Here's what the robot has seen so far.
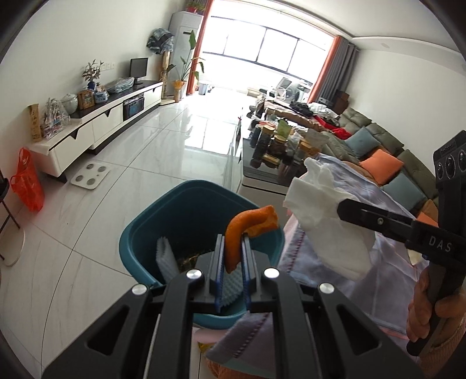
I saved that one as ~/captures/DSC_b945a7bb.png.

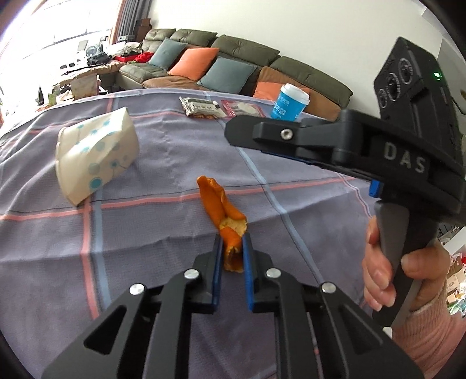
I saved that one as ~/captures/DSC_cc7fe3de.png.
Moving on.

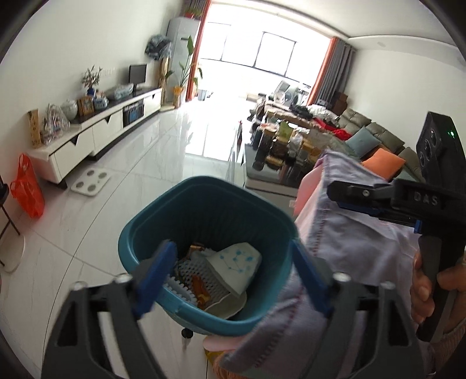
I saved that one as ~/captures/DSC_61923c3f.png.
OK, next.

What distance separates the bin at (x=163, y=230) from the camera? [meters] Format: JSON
{"estimate_m": 0.25}
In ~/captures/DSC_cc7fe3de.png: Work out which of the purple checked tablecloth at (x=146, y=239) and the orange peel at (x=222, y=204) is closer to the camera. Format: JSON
{"estimate": "purple checked tablecloth"}
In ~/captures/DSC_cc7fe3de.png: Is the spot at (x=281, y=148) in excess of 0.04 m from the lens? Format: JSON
{"estimate": true}
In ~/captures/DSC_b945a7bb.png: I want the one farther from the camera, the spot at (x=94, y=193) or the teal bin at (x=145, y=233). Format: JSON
{"estimate": "spot at (x=94, y=193)"}
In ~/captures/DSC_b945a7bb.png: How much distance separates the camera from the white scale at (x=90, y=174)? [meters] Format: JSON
{"estimate_m": 1.02}
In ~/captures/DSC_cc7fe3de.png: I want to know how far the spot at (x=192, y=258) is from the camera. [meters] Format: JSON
{"estimate_m": 0.11}
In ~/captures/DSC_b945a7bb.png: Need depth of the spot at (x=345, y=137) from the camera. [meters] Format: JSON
{"estimate_m": 2.00}
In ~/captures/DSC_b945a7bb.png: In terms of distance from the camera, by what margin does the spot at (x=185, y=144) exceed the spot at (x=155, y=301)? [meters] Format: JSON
{"estimate_m": 1.59}
